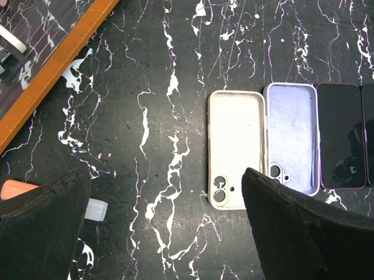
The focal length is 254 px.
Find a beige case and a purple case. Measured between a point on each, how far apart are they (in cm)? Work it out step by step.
Beige case: at (236, 140), depth ≈ 32.8 cm
Purple case: at (291, 134), depth ≈ 33.8 cm
Gap in the image plane ≈ 7.8 cm
Depth gap = 33.8 - 32.8 = 1.0 cm
Straight-line distance = sqrt(gap in the image plane^2 + depth gap^2) = sqrt(7.8^2 + 1.0^2) = 7.9 cm
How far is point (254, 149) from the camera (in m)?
0.330
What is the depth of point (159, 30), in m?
0.325
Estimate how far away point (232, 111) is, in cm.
33.0
